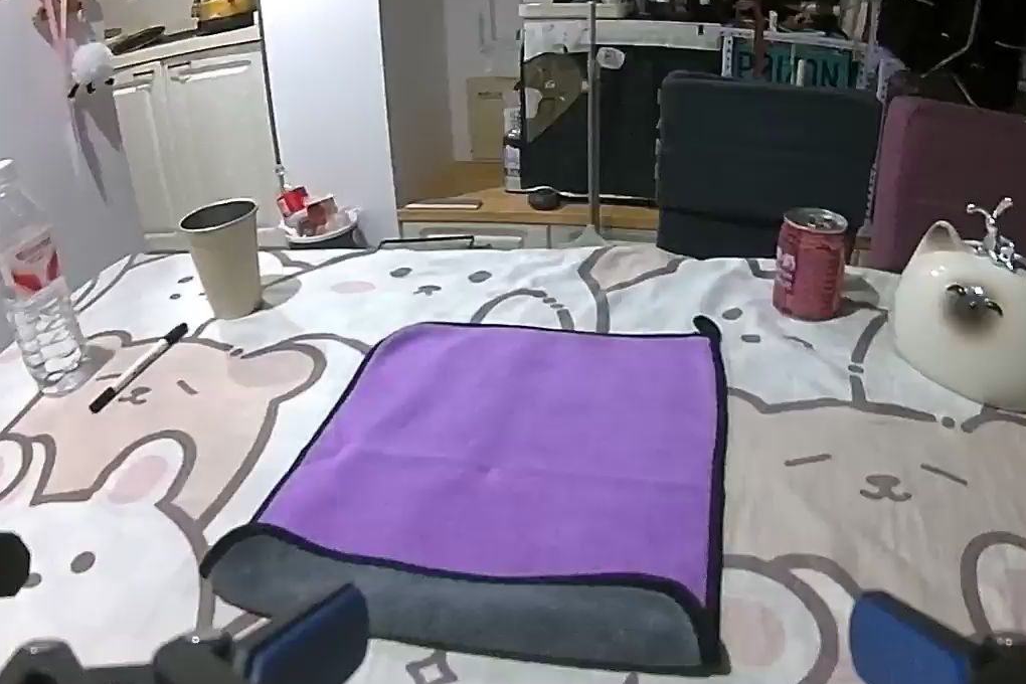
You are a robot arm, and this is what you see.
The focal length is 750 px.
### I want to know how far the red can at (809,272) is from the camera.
64.3 cm.

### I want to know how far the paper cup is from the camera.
61.5 cm.

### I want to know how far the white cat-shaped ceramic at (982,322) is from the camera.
53.4 cm.

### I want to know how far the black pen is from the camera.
64.6 cm.

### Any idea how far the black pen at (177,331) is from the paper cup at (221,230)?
11.4 cm.

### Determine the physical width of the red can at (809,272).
6.2 cm.

